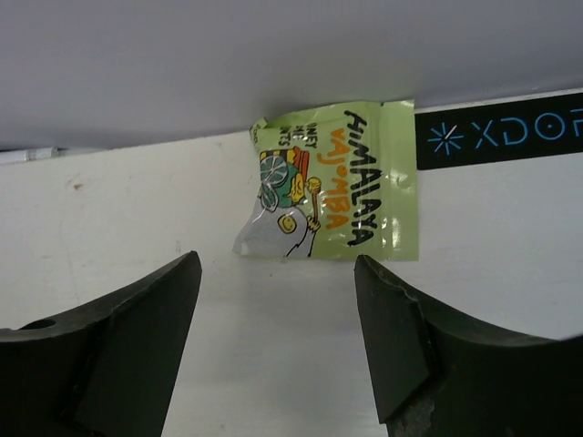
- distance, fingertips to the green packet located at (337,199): 0.060 m.
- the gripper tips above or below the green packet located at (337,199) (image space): Below.
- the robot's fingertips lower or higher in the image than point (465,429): Higher.
